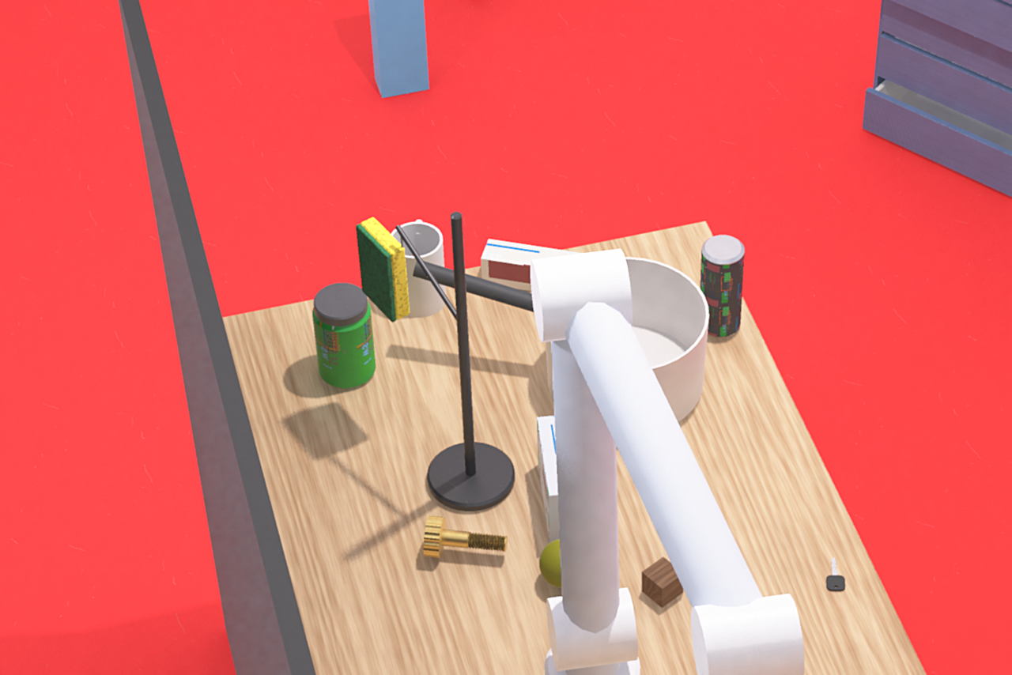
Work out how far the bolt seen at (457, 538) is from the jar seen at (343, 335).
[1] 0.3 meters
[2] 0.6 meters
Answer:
[1] 0.3 meters
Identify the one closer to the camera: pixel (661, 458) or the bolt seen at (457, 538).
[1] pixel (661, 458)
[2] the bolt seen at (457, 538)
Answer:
[1] pixel (661, 458)
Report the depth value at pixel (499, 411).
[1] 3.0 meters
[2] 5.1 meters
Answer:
[1] 3.0 meters
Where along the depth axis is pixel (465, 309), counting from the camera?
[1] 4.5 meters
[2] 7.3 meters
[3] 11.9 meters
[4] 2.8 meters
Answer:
[4] 2.8 meters
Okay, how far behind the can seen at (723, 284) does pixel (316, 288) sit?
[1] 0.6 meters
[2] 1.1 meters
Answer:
[2] 1.1 meters
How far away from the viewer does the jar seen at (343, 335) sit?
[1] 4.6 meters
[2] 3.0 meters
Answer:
[2] 3.0 meters
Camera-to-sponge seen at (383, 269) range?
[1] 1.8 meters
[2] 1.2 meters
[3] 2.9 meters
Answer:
[3] 2.9 meters
